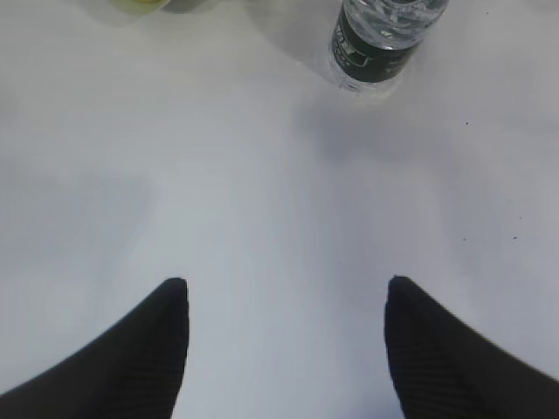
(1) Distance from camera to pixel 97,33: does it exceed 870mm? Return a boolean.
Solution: false
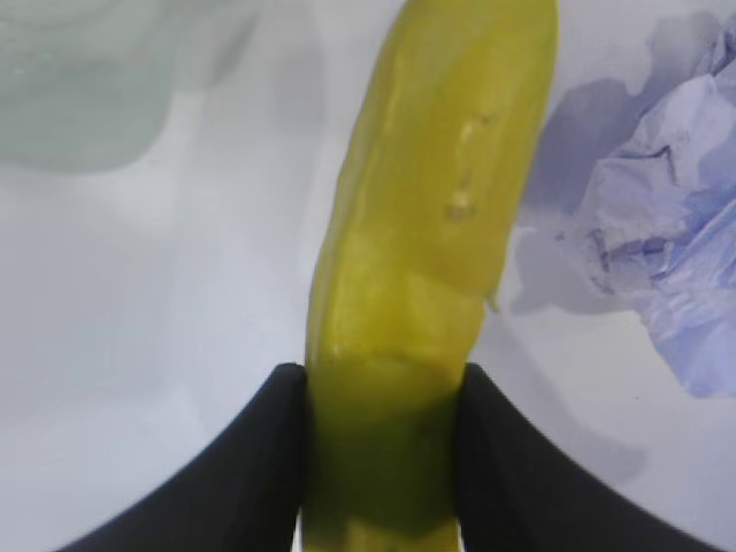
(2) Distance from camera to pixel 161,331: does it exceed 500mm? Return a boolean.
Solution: false
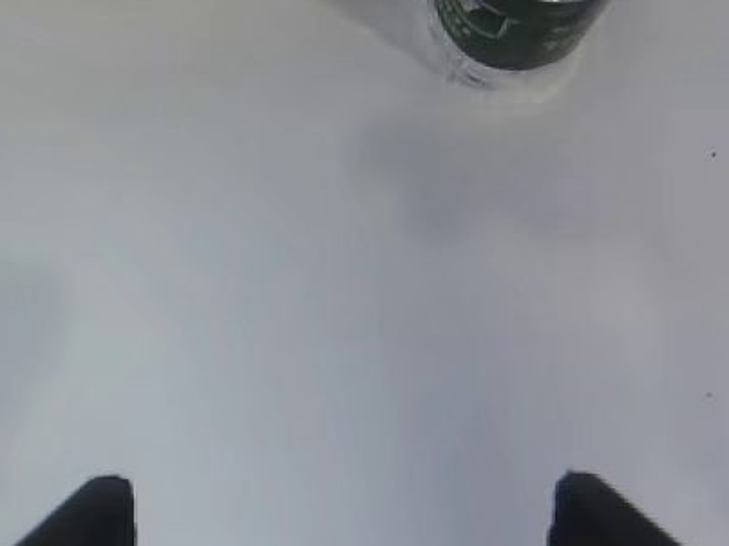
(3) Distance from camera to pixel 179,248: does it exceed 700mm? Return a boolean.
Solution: false
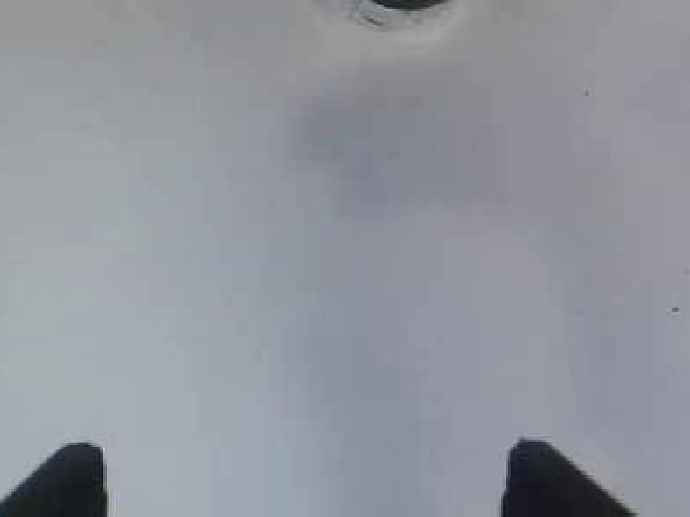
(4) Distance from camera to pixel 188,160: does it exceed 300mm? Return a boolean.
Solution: true
